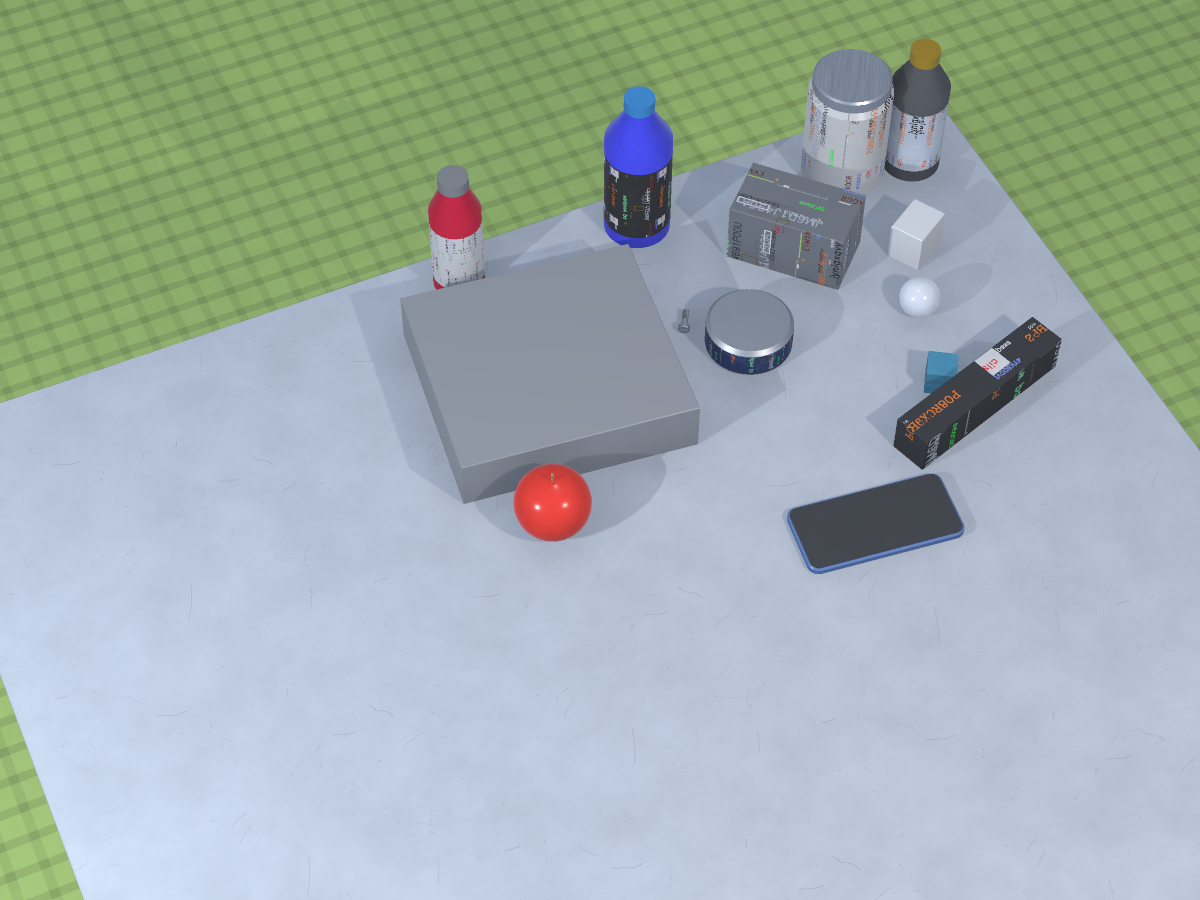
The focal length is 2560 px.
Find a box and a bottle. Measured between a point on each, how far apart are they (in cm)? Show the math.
Box: at (795, 225), depth ≈ 248.1 cm
Bottle: at (638, 172), depth ≈ 246.8 cm
Difference in the image plane ≈ 16.0 cm
Depth difference = 248.1 - 246.8 = 1.3 cm
Total distance = √(difference in the image plane² + depth difference²) = √(16.0² + 1.3²) = 16.1 cm
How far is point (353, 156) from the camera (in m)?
3.551
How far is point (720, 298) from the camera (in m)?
2.472
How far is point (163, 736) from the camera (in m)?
2.215
